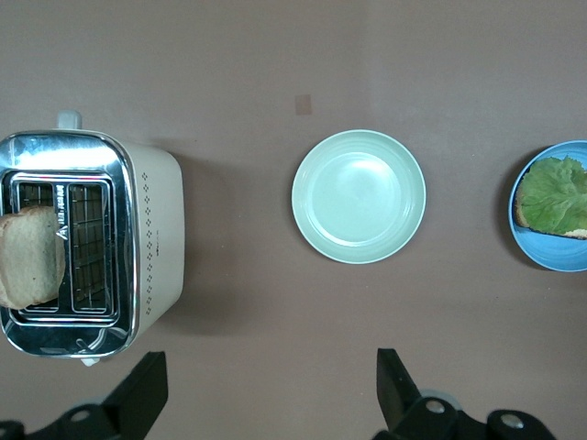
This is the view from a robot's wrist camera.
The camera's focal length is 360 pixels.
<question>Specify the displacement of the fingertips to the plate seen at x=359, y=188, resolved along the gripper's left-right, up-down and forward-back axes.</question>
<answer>Right: 10.7 centimeters, up: 8.3 centimeters and forward: 38.8 centimeters.</answer>
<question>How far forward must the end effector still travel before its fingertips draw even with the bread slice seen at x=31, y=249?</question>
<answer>20.1 centimeters.</answer>
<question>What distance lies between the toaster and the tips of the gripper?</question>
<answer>29.0 centimeters.</answer>
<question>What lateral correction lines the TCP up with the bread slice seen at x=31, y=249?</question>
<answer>Left: 26.3 centimeters.</answer>
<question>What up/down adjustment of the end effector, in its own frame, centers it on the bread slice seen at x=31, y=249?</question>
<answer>Up: 1.8 centimeters.</answer>
